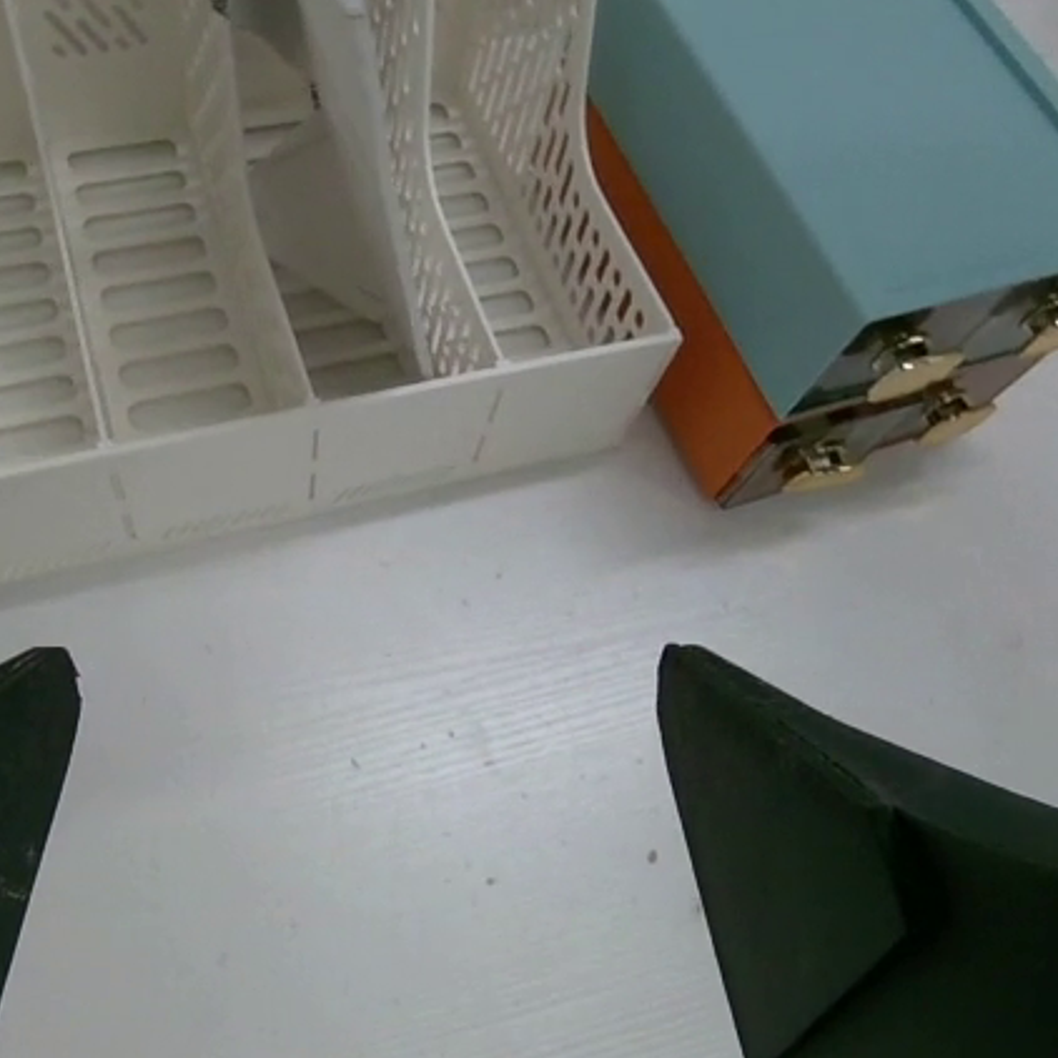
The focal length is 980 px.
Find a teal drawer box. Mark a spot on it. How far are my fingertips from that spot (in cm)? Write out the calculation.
Where the fingertips would meet: pixel (359, 668), depth: about 14.9 cm
Teal drawer box: pixel (896, 206), depth: about 38.1 cm
Ahead = object depth - fingertip depth = 38.1 - 14.9 = 23.2 cm
Right of the fingertips: about 20.1 cm
Down from the fingertips: about -15.5 cm
Straight-line distance = sqrt(ahead^2 + right^2 + down^2) = sqrt(23.2^2 + 20.1^2 + (-15.5)^2) = 34.4 cm
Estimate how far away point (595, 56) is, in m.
0.465
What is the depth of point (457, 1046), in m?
0.373
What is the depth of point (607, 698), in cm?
43.8
